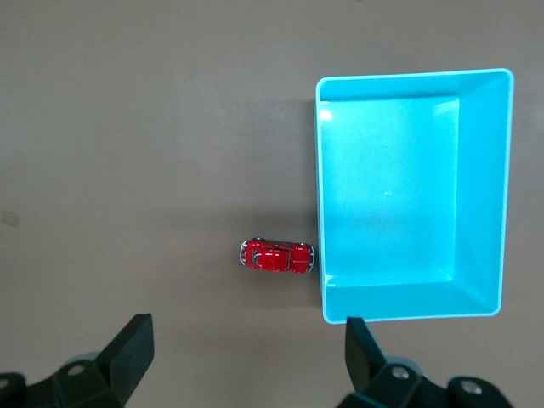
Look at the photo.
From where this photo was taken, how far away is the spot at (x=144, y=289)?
roughly 53.7 centimeters
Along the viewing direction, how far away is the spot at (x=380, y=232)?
roughly 52.6 centimeters
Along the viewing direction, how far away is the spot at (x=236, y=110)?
roughly 49.6 centimeters
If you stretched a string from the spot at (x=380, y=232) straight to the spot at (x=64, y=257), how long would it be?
roughly 51.2 centimeters
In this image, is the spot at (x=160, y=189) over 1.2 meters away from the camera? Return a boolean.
false
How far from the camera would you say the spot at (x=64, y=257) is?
roughly 52.8 centimeters
